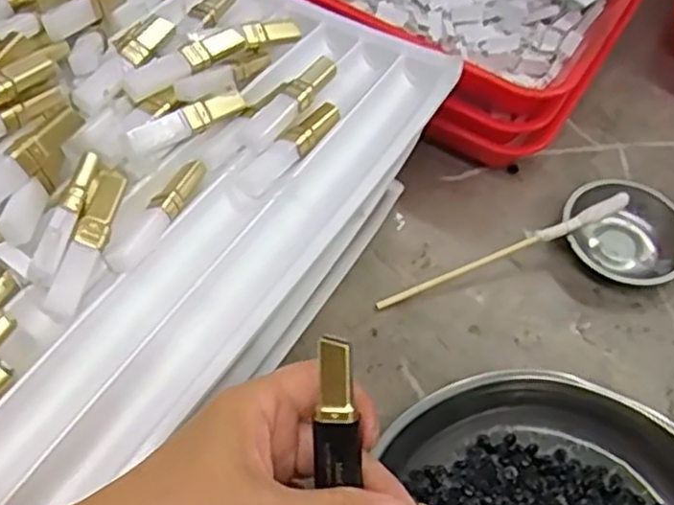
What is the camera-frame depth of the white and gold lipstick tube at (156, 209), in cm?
35.9
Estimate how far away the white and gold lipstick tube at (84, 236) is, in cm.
33.9
